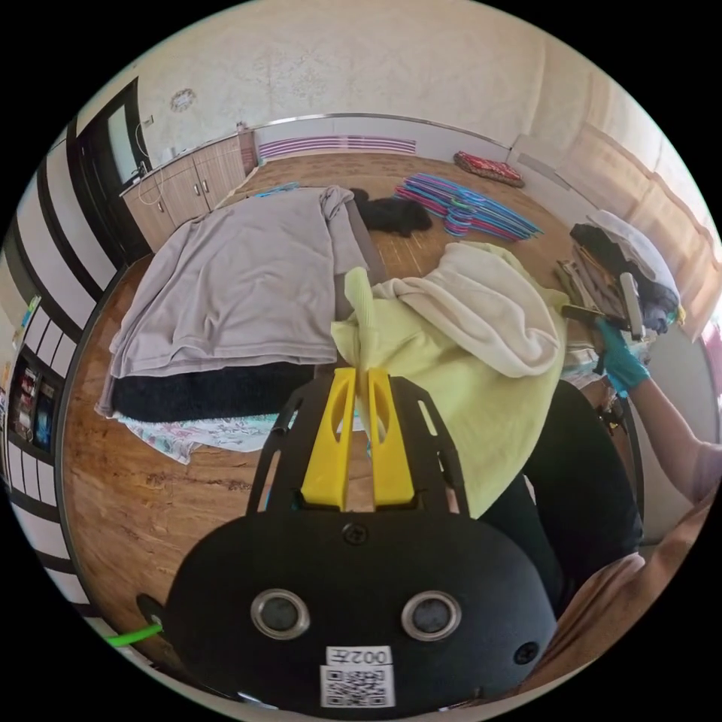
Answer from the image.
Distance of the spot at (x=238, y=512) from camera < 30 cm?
no
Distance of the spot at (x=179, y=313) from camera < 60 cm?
yes
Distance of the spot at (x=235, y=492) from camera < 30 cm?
no
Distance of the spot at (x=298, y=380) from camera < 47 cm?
yes
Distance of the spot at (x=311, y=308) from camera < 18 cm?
no
